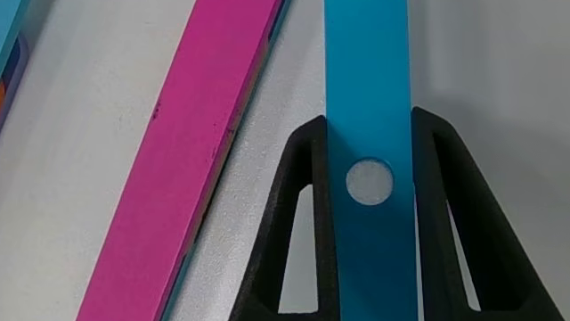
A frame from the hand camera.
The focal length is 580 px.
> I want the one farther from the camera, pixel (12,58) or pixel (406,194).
pixel (12,58)
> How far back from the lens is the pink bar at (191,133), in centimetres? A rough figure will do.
roughly 14 centimetres
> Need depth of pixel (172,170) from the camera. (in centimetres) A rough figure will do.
roughly 14 centimetres
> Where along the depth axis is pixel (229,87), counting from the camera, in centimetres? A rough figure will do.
roughly 14 centimetres
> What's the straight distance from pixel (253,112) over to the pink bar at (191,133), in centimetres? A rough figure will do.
roughly 2 centimetres
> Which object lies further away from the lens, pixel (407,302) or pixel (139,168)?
pixel (139,168)
